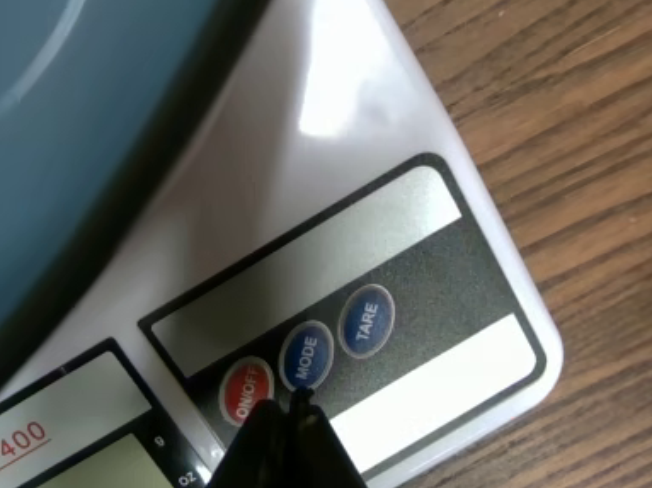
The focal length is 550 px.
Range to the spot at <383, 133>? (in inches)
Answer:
The depth is 4.2 in.
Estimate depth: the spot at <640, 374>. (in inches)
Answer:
5.5 in from the camera.
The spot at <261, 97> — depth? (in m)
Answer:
0.104 m or so.
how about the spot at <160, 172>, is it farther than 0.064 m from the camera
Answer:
Yes
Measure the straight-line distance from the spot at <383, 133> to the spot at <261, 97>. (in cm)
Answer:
It comes to 2.5 cm.
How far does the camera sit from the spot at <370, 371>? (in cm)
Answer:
Maybe 11.7 cm.
